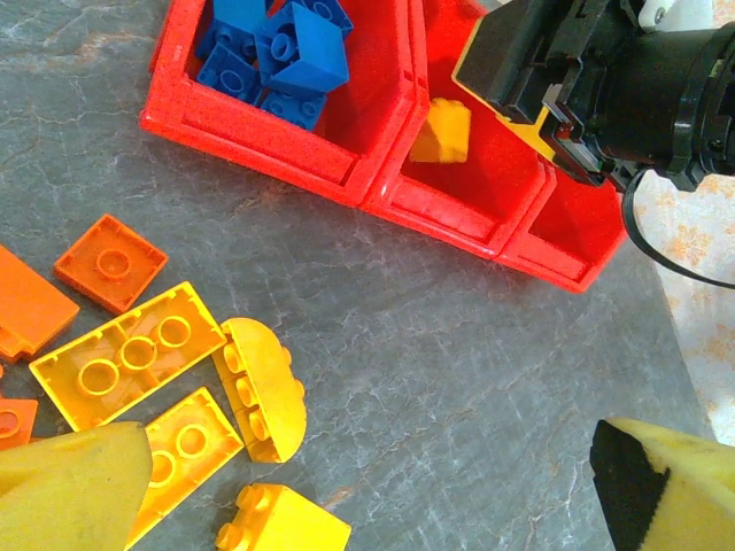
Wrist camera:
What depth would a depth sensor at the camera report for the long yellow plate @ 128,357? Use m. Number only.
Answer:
0.175
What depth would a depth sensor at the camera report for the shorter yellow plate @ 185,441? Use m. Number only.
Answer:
0.186
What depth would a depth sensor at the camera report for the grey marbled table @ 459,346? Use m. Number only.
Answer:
0.320
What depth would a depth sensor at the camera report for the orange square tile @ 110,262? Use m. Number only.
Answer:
0.191
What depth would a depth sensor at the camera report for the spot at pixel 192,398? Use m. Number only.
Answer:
0.190
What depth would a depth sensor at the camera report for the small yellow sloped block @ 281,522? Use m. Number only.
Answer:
0.177
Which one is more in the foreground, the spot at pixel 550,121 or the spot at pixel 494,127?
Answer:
spot at pixel 550,121
